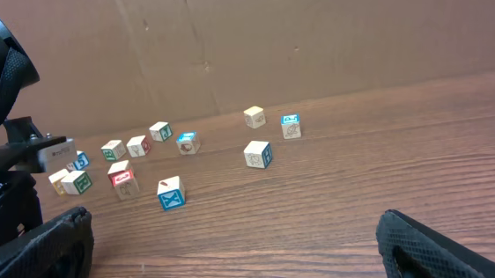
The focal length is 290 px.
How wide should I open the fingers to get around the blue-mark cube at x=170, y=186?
Around 0.037 meters across.

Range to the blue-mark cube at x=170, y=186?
I'd say 0.397 meters.

